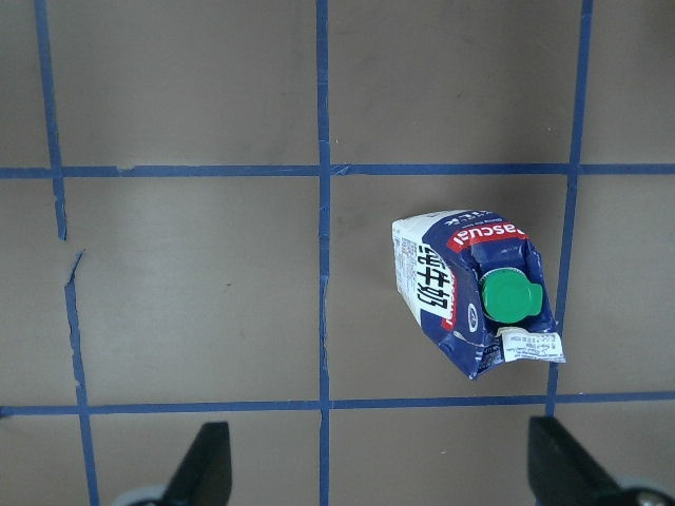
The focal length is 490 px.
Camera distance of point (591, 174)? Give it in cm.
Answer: 47.0 cm
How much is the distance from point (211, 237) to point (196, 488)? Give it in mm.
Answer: 373 mm
